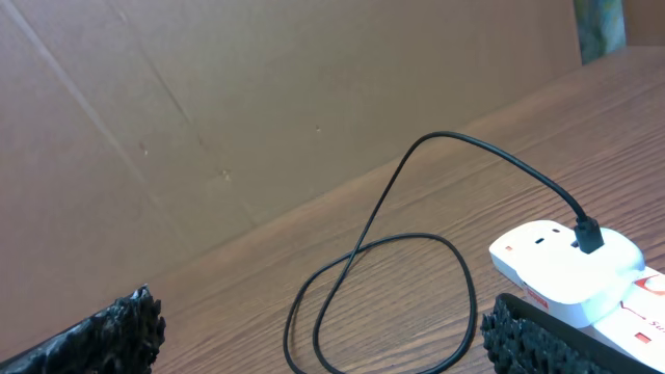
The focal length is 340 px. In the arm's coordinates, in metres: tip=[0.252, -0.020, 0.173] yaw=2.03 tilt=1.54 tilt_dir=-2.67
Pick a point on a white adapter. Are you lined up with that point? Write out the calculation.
White adapter: pixel (576, 284)
Where the gripper would land, going straight down: below the image
Gap right in the image ≈ 0.105 m
Gap up in the image ≈ 0.092 m
Image right, in the arm's axes = (cos(yaw), sin(yaw)) = (cos(2.03), sin(2.03)) = (-0.443, 0.896)
Image up, in the arm's axes = (-sin(yaw), cos(yaw)) = (-0.896, -0.443)
Move = gap right × image right + gap up × image up = 0.105 × (-0.443, 0.896) + 0.092 × (-0.896, -0.443) = (-0.129, 0.053) m
Target = tip + move = (0.252, -0.020) + (-0.129, 0.053) = (0.123, 0.033) m
Length of the move = √((-0.129)² + 0.053²) = 0.139 m
Lined up (within 0.02 m)? 0.139 ≥ 0.02, so no
